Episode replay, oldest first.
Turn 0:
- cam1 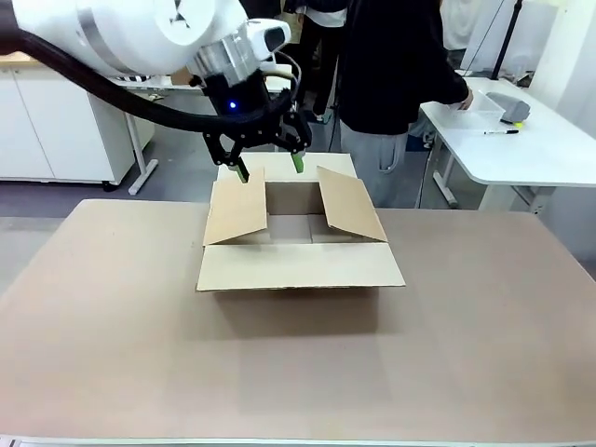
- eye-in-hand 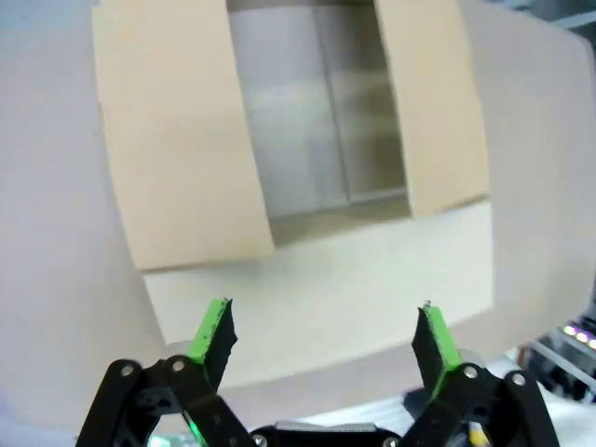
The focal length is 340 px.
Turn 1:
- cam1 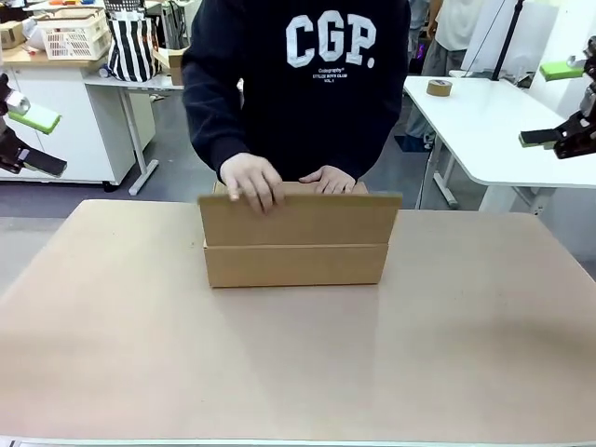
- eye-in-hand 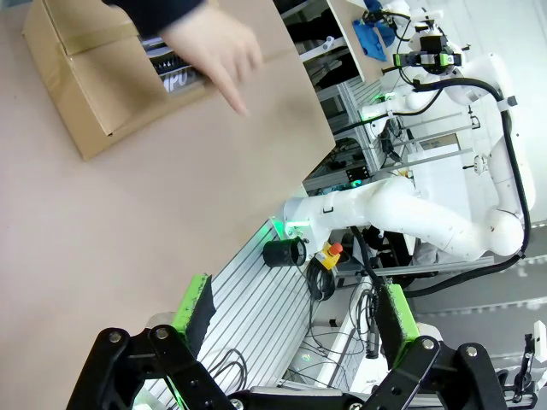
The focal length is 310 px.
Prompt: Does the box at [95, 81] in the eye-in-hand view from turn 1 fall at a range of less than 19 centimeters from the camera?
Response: No.

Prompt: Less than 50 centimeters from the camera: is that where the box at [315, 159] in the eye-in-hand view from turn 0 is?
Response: Yes.

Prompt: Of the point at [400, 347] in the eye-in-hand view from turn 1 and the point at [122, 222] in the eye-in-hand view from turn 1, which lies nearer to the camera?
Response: point at [400, 347] in the eye-in-hand view from turn 1

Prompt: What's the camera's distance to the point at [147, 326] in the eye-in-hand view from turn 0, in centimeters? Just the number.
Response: 38.2

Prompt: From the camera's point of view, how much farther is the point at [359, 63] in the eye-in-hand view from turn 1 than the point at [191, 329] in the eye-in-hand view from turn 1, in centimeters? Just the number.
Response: 143.2

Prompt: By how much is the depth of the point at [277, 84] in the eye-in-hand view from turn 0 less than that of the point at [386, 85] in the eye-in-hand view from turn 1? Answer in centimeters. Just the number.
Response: 214.8

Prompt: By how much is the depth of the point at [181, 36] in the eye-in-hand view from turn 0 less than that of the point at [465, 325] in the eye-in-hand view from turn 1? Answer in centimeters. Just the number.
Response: 239.6

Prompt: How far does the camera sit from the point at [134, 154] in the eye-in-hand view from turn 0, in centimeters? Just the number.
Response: 24.0

